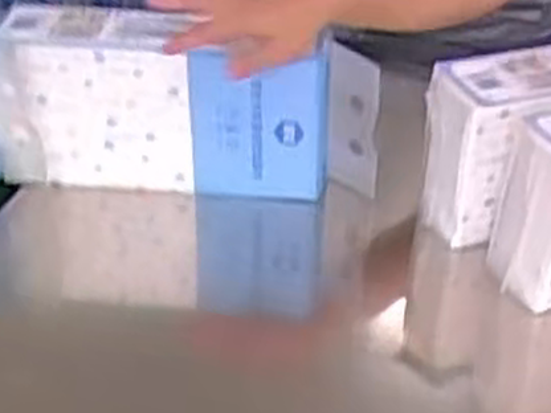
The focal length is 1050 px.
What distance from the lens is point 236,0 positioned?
93.0 cm

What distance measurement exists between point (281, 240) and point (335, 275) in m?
0.08

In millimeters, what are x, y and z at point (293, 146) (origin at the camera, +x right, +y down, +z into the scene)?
(17, -57, 1003)

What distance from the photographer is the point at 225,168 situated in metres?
1.01

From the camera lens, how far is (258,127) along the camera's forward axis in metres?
0.98

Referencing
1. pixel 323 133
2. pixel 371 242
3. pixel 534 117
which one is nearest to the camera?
pixel 534 117

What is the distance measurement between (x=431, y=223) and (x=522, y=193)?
0.14 meters

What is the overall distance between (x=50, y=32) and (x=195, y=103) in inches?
5.49

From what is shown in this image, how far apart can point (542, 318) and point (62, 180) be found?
0.46 metres

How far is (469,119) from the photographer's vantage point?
91.7 centimetres

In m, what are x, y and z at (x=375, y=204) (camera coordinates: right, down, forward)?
(0.103, -0.002, 1.080)

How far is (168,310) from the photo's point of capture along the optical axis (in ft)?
3.68

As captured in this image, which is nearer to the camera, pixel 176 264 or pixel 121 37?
pixel 121 37

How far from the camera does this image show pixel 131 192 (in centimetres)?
102.1

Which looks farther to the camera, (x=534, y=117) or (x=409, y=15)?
(x=409, y=15)

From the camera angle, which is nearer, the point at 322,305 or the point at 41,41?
the point at 41,41

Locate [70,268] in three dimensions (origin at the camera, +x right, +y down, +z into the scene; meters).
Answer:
(-0.206, 0.062, 1.079)

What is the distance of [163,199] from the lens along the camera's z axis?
1031 millimetres

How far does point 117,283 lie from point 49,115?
20.8cm

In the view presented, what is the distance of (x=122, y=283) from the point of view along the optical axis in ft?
3.60

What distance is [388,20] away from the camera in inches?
39.45

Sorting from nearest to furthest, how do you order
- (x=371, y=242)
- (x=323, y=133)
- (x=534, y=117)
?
1. (x=534, y=117)
2. (x=323, y=133)
3. (x=371, y=242)

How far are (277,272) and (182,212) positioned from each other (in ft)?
0.42
